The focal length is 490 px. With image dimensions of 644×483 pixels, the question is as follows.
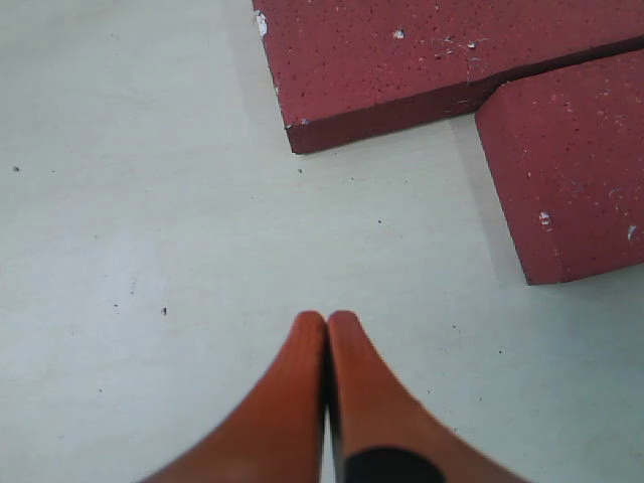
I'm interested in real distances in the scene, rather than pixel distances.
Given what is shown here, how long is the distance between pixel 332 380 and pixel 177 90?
287mm

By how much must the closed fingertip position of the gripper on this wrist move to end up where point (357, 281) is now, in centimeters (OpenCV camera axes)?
(2.2, 0.8, 19.8)

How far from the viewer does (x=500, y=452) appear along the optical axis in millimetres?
301

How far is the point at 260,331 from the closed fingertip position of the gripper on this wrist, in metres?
0.20

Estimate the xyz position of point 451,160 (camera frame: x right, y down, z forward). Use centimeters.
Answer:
(8.8, -3.9, 33.2)

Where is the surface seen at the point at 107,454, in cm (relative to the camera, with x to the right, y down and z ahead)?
(-12.7, 14.0, 29.8)

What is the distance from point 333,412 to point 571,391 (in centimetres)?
26.9

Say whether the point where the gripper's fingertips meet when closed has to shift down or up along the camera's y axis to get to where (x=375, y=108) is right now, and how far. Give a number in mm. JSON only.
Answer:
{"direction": "up", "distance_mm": 95}

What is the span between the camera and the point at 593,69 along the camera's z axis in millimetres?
294

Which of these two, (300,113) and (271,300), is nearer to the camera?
(300,113)

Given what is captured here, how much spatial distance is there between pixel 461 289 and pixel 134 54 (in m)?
0.27

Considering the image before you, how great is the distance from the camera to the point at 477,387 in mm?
308

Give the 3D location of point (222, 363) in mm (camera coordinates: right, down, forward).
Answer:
(-60, 89, 307)

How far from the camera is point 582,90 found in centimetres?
29.1

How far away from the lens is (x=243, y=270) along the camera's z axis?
12.50 inches

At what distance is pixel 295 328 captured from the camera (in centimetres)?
10.6

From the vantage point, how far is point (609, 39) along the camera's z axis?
0.29 metres

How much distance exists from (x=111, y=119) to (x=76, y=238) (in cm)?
8.2

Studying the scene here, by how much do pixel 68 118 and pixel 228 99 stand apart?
4.19 inches

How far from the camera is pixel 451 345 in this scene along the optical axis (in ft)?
1.02

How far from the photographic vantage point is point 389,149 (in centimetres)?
33.3

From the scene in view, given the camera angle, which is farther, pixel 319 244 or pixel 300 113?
pixel 319 244

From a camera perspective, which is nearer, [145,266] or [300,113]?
[300,113]

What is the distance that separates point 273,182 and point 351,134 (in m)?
0.06

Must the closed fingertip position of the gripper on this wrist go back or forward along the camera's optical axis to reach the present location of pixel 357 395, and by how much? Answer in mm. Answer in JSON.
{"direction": "back", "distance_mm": 40}
